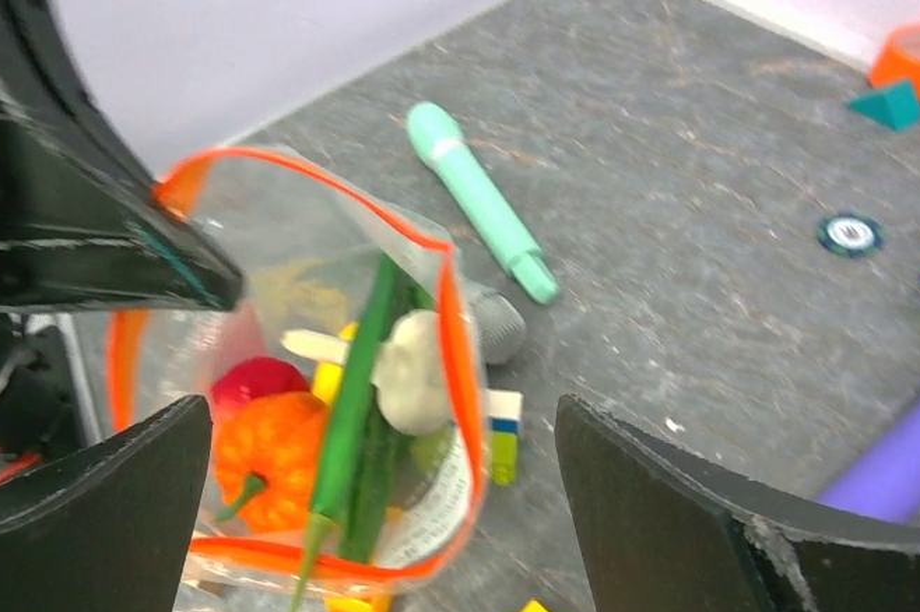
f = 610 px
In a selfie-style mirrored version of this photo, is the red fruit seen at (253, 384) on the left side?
no
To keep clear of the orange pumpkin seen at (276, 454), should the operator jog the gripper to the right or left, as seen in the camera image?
right
